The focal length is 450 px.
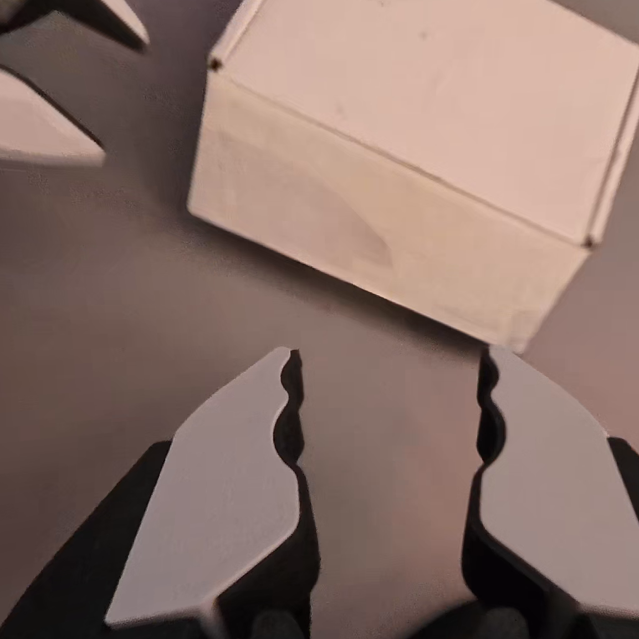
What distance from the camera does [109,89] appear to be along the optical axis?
0.24 m

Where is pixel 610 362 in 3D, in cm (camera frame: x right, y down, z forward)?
(14.5, 2.1, 19.8)

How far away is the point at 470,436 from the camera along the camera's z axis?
0.614ft

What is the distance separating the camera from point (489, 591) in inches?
2.54

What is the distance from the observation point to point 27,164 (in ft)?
0.76

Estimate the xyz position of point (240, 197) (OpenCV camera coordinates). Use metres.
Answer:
(-0.028, -0.046, 0.193)

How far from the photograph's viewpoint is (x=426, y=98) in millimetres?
176

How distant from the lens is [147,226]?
0.721ft

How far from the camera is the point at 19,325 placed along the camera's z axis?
0.20 m

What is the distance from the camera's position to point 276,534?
70 millimetres

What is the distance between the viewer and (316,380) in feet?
0.64
